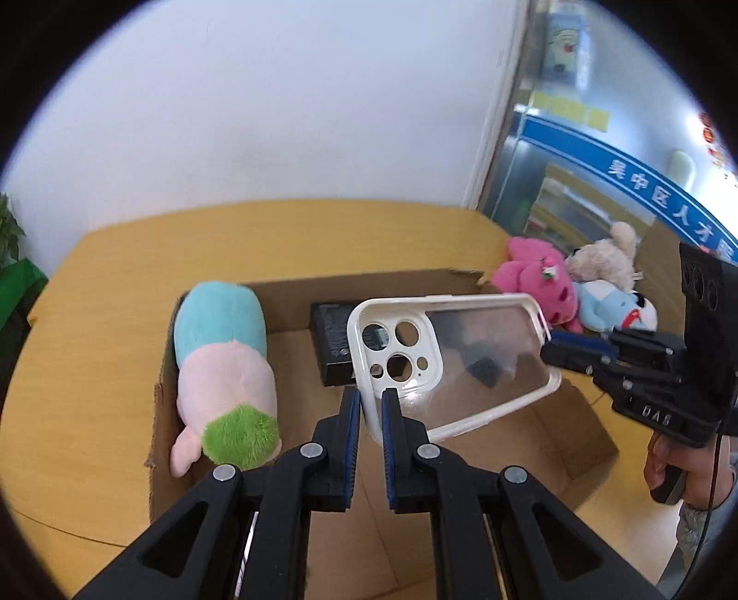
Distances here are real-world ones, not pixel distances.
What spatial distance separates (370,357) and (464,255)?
1.919 feet

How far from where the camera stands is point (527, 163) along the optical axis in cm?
77.1

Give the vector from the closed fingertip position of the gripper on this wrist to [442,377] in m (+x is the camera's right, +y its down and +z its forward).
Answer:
(0.038, -0.004, 0.014)

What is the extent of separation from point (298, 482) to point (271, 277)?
0.438m

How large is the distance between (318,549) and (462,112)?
1.051 metres

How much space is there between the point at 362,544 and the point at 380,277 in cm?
31.2

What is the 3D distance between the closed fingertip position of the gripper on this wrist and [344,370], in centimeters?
17.3

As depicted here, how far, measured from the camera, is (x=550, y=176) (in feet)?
2.310

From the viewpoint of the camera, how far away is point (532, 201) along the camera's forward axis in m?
0.802

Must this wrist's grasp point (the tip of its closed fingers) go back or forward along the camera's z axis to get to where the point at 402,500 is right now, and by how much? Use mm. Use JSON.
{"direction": "back", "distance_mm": 67}

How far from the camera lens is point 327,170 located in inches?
28.22

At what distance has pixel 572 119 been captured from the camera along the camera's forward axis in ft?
1.775

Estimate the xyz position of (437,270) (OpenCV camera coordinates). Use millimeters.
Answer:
(96, -70, 399)

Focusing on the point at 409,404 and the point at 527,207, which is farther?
the point at 527,207

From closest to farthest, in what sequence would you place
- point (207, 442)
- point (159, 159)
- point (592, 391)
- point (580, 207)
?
1. point (207, 442)
2. point (592, 391)
3. point (159, 159)
4. point (580, 207)

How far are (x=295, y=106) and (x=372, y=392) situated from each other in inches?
29.22

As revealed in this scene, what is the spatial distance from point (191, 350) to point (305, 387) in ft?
0.465

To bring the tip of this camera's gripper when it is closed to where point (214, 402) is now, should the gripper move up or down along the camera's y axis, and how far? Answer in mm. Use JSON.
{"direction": "down", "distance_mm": 25}

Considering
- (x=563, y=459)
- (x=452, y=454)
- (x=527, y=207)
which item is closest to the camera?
(x=452, y=454)

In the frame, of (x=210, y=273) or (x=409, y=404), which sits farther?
(x=210, y=273)

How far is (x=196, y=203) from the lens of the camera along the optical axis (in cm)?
62.9

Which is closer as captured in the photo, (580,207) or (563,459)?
(563,459)

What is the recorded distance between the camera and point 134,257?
1.451 feet

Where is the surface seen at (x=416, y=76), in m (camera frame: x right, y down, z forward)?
(0.127, -0.684, 0.575)

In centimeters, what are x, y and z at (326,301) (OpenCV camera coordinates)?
(-5.6, -2.2, 35.7)

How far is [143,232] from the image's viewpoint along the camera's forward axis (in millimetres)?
518

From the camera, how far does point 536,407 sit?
1.098ft
